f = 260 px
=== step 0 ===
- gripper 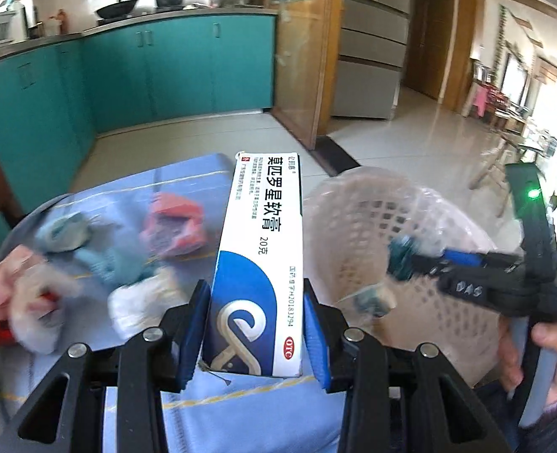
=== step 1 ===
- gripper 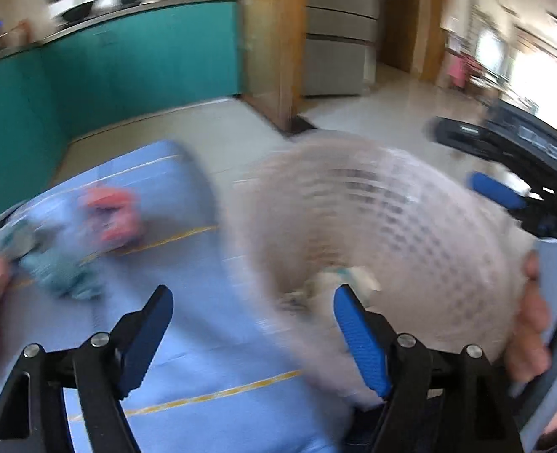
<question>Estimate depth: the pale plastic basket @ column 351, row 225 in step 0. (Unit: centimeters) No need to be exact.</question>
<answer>35 cm</answer>
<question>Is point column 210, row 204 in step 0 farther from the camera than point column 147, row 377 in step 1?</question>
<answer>yes</answer>
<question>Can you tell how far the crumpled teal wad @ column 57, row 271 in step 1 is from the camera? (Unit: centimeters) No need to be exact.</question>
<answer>17 cm</answer>
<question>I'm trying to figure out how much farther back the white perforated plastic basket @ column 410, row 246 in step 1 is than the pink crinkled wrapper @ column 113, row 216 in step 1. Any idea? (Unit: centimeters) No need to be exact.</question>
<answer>11 cm</answer>
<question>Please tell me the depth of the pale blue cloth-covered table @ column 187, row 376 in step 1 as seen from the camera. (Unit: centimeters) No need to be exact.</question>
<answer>15 cm</answer>
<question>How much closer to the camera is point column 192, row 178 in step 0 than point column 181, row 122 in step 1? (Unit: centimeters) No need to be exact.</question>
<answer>108 cm</answer>
